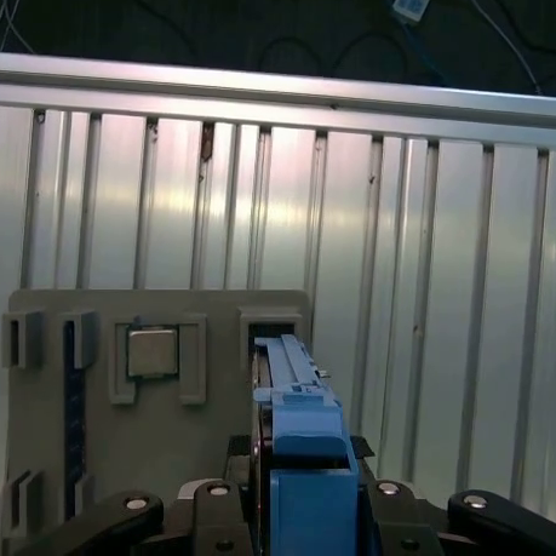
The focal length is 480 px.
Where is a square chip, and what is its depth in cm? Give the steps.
Pixel: (153, 354)
Edge pixels: (127, 351), (177, 351)
Size in the image = 177 - 127 = 50 px
True size ≈ 3.2 cm
Depth = focal length · true size / size in the image = 480 · 3.2 / 50 = 30.7 cm
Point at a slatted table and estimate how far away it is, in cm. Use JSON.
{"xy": [483, 279], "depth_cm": 34.2}
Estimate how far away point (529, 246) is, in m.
0.341
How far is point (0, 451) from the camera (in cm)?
33.6
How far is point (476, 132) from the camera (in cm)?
34.0
